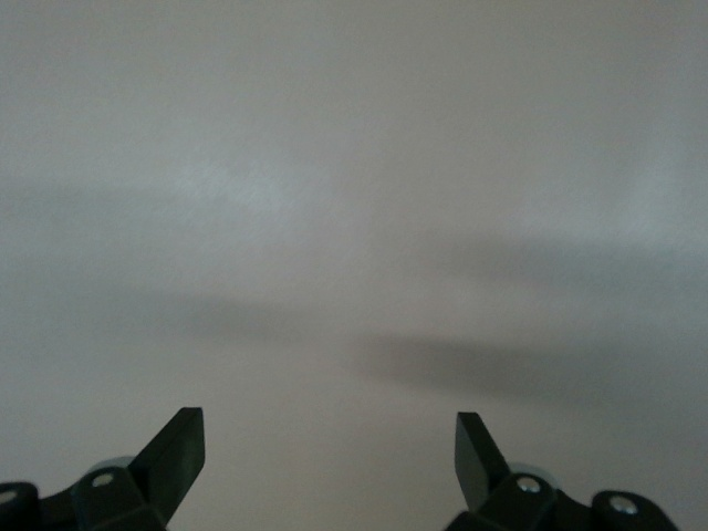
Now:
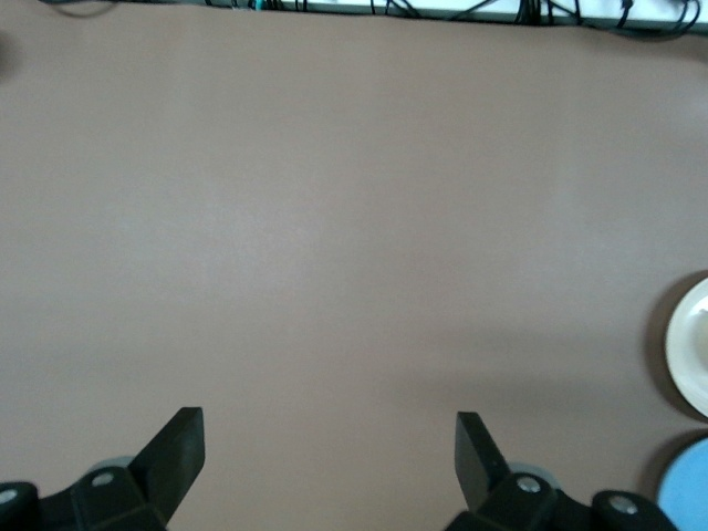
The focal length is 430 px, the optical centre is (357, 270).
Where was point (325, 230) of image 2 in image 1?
[202, 282]
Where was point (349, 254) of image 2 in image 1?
[237, 326]
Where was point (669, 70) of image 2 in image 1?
out of view
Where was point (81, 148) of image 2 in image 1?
out of view
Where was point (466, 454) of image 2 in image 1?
on the gripper
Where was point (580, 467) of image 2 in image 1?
out of view
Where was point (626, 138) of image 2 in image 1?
out of view
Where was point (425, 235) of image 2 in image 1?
[366, 305]
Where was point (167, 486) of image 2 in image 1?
on the gripper
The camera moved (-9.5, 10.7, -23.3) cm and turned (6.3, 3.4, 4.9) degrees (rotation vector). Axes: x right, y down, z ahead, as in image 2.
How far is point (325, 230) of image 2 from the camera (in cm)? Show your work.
Match in image 1: (202, 282)
Lens distortion: small
Corrected for the turn = (202, 282) rotated by (-6.3, -3.4, -4.9) degrees = (174, 345)
Shift in x = 174 - 325 = -151 px
Pixels from centre = 174 - 357 = -183 px
Depth = (focal length * move right - pixels from centre * move ahead) / shift = (430 * (-9.5) - (-183) * (-23.3)) / (-151) = (-4085 - 4263.9) / (-151) = -8348.9 / (-151) = 55.3 cm
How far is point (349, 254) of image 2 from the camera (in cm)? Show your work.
Match in image 1: (237, 326)
Lens distortion: small
Corrected for the turn = (237, 326) rotated by (-6.3, -3.4, -4.9) degrees = (214, 388)
Shift in x = 214 - 349 = -135 px
Pixels from centre = 214 - 357 = -143 px
Depth = (focal length * move right - pixels from centre * move ahead) / shift = (430 * (-9.5) - (-143) * (-23.3)) / (-135) = (-4085 - 3331.9) / (-135) = -7416.9 / (-135) = 54.9 cm
